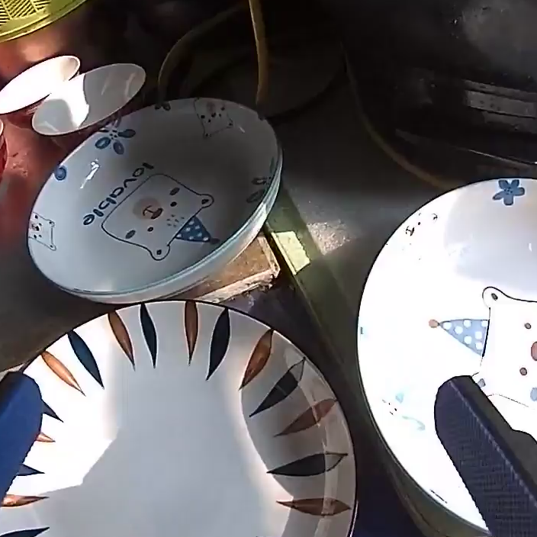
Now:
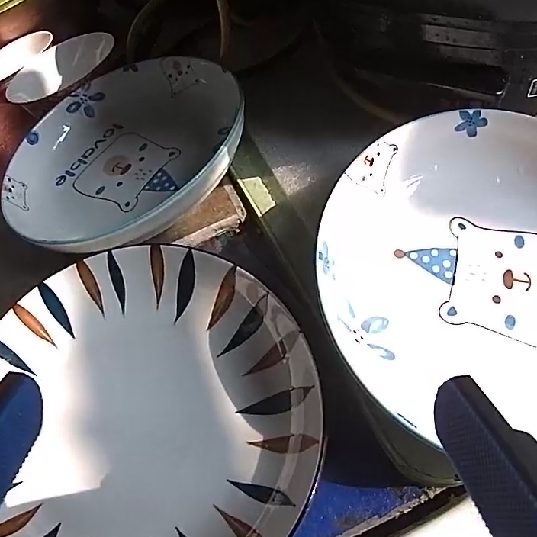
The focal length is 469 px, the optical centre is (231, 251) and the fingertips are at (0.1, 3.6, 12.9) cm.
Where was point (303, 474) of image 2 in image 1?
out of view
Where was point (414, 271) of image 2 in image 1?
[447, 342]
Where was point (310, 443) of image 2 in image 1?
[342, 508]
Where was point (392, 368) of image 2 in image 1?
[423, 439]
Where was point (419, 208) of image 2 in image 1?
[454, 277]
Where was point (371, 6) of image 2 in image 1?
[417, 68]
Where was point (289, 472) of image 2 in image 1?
[321, 535]
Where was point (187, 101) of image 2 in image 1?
[220, 145]
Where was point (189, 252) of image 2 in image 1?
[225, 312]
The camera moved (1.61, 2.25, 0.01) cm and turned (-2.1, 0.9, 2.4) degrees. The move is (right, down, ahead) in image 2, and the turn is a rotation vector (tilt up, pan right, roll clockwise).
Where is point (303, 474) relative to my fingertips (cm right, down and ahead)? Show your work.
Same point in image 1: out of view, so can't triangulate
Depth by eye ~ 17.2 cm
Right of the camera ~ 2.9 cm
Down from the camera ~ 9.0 cm
From the fingertips = (right, down, depth) - fingertips = (2.9, 9.0, 17.2) - (0.1, 3.6, 12.9) = (2.8, 5.4, 4.3) cm
Between the fingers? no
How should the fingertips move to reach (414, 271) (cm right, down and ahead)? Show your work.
Same point in image 1: (447, 342)
Lens distortion: too large to triangulate
Depth by eye ~ 21.1 cm
Right of the camera ~ 8.7 cm
Down from the camera ~ 1.0 cm
From the fingertips = (right, down, depth) - fingertips = (8.7, 1.0, 21.1) - (0.1, 3.6, 12.9) = (8.6, -2.6, 8.2) cm
Between the fingers? no
